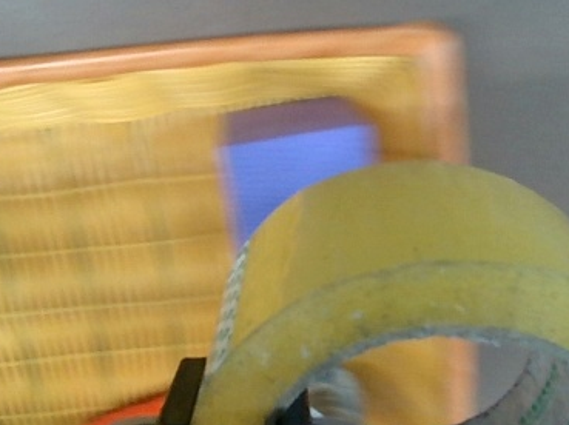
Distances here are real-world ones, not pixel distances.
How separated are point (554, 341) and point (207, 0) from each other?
23.0cm

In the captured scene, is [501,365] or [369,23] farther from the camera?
[501,365]

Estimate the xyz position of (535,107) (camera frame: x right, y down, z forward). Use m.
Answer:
(0.133, -0.056, 0.314)

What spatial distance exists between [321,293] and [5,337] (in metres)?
0.283

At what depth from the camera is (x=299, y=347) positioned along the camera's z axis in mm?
117

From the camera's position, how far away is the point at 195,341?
13.51 inches

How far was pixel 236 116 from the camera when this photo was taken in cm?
28.2

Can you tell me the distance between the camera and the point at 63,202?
310 mm

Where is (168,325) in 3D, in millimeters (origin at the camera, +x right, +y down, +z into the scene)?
(-65, 64, 340)

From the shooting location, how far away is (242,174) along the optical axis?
0.248 metres

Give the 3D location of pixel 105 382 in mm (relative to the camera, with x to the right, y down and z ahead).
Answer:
(-105, 99, 351)

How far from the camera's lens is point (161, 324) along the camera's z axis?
1.112ft

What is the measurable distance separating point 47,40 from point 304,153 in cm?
14.4

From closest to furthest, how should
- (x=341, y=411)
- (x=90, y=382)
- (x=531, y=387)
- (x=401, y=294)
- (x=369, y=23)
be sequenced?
(x=401, y=294) → (x=531, y=387) → (x=369, y=23) → (x=341, y=411) → (x=90, y=382)

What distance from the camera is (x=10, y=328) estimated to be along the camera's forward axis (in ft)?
1.096

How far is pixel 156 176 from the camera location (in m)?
0.308

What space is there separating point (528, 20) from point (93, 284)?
0.267m

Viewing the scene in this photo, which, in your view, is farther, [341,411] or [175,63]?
[341,411]

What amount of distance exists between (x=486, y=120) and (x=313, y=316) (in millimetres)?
235

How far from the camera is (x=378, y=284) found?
11.1 centimetres

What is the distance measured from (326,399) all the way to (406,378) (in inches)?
1.80

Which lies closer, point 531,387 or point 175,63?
point 531,387

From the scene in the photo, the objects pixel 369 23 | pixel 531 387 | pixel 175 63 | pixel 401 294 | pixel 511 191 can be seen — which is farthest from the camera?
pixel 369 23
